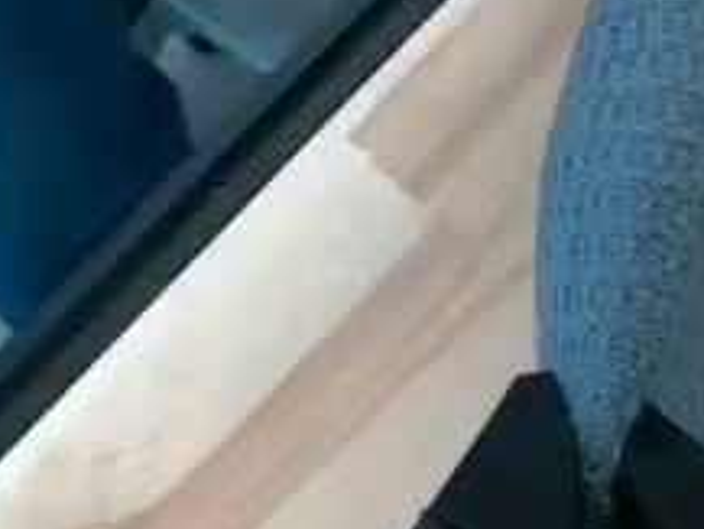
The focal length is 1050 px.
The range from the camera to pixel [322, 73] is 25.8 centimeters.
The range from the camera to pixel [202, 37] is 117.0 centimeters.
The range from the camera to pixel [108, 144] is 62.8 centimeters.
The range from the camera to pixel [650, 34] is 11.1 centimeters.
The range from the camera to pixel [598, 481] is 8.7 centimeters.
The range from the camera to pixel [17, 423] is 25.7 centimeters.
